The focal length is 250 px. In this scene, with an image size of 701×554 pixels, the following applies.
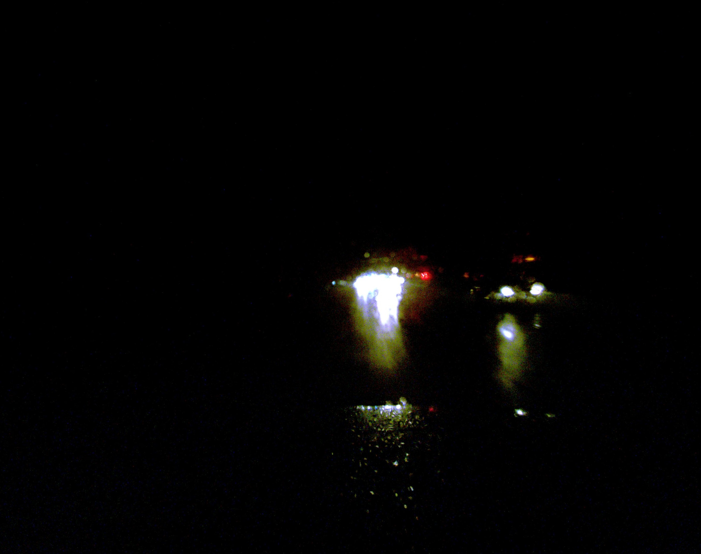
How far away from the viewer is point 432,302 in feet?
50.2

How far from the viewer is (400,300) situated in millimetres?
16690

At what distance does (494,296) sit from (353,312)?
23.5 ft

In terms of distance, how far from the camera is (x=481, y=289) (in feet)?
41.9

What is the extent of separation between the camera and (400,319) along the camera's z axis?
364 inches

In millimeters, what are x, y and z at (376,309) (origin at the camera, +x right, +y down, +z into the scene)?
(1236, 1517, 12601)

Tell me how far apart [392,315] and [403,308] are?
219 cm

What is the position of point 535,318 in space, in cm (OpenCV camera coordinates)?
(663, 141, 890)

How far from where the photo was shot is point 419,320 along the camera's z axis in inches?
356

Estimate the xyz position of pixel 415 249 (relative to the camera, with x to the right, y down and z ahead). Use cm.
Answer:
(1469, -699, 5683)

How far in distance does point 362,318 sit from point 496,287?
7629 mm

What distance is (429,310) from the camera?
38.5 feet

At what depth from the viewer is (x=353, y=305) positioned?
1383 cm

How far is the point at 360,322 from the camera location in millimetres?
9150

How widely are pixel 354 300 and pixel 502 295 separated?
9599mm

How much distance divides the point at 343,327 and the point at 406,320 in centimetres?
244

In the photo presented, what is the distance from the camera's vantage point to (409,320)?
913 centimetres
